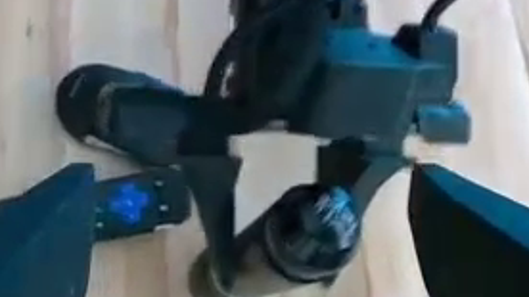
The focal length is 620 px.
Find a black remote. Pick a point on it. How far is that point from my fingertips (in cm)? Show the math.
Where the fingertips would meet: at (267, 191), depth: about 10.9 cm
Black remote: at (140, 200), depth: about 43.2 cm
Ahead = object depth - fingertip depth = 43.2 - 10.9 = 32.3 cm
Right of the fingertips: about -5.7 cm
Down from the fingertips: about 6.1 cm
Total distance = sqrt(ahead^2 + right^2 + down^2) = sqrt(32.3^2 + (-5.7)^2 + 6.1^2) = 33.4 cm
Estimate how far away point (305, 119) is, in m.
0.250
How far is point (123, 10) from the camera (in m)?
0.507
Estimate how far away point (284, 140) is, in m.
0.481
